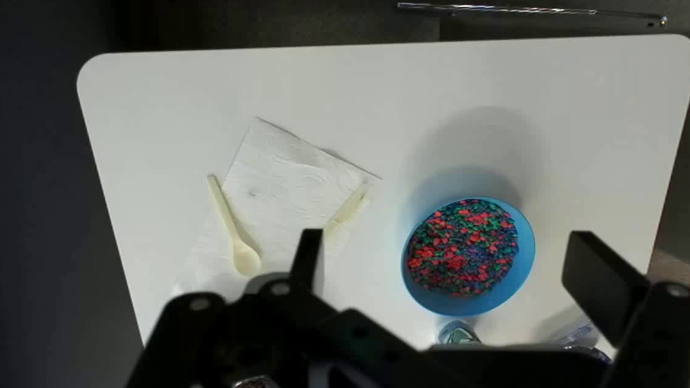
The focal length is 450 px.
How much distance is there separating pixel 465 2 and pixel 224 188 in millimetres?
980

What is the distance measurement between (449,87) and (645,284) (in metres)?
0.453

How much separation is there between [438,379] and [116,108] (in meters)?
0.549

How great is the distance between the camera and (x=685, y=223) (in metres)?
0.806

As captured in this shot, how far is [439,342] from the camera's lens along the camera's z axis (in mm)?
676

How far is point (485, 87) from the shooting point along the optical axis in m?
0.548

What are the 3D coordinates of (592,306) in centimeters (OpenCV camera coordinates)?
(7.8, 3.6, 14.0)

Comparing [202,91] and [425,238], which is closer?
[202,91]

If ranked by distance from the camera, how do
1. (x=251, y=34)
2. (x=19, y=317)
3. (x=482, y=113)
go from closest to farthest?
(x=482, y=113) < (x=19, y=317) < (x=251, y=34)

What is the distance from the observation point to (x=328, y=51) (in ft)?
1.701

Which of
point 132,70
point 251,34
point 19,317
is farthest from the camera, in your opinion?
point 251,34

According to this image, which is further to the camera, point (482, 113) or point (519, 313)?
point (519, 313)

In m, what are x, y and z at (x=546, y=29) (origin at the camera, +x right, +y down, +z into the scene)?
(0.560, -0.458, 1.238)

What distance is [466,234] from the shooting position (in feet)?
1.922

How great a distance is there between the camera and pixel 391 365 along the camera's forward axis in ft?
0.268

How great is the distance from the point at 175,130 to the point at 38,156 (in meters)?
0.426

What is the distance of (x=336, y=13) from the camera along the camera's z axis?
1244 mm

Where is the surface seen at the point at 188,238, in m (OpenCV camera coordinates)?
(-0.206, 0.059, 0.595)

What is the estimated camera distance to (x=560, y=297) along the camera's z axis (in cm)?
67.8

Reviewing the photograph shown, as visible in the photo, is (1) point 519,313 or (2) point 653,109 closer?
(2) point 653,109

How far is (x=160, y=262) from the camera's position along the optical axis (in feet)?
1.986

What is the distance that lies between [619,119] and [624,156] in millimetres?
55

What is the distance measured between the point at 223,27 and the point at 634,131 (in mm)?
1036
